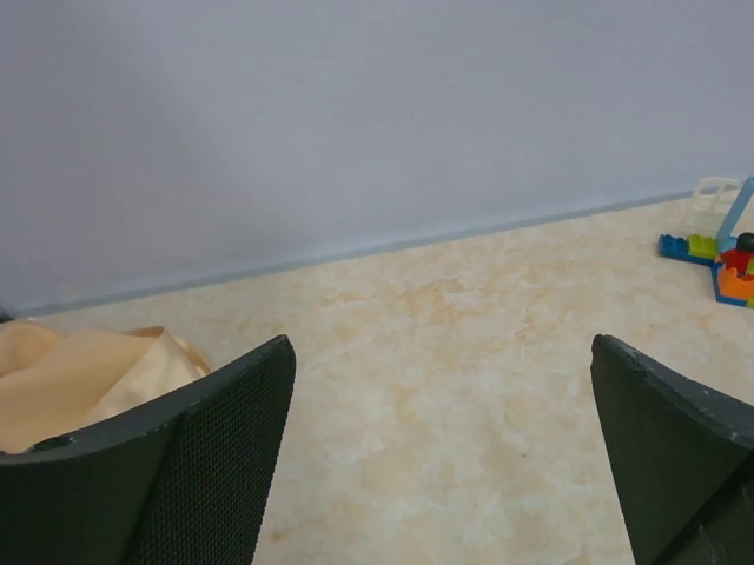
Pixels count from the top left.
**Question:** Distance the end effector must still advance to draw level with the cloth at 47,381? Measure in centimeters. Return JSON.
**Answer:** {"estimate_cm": 11.2}

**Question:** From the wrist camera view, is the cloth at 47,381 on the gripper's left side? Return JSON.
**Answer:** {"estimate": true}

